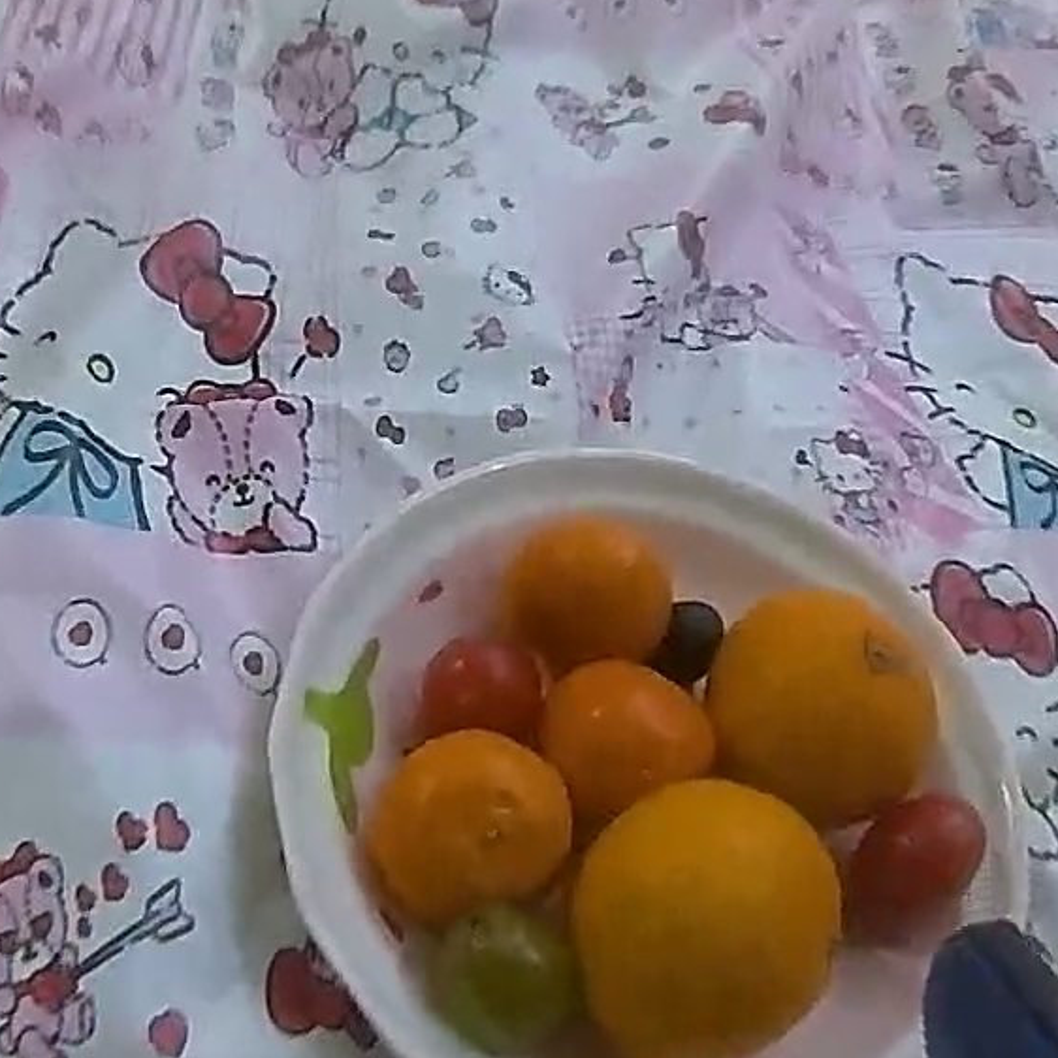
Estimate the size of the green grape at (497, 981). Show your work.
Actual span ≈ 3.1 cm
Opposite edges: (433, 1003), (573, 957)
Span in pixels = √((573 - 433)² + (1003 - 957)²) = 147 px
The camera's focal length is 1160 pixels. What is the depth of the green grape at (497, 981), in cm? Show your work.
Distance = focal length · actual span / span in pixels = 1160 · 3.1 / 147 = 24.5 cm
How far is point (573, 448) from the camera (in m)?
0.324
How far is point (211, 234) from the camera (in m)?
0.360
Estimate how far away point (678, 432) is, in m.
0.355
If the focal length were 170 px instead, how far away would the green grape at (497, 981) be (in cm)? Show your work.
Distance = focal length · actual span / span in pixels = 170 · 3.1 / 147 = 3.6 cm
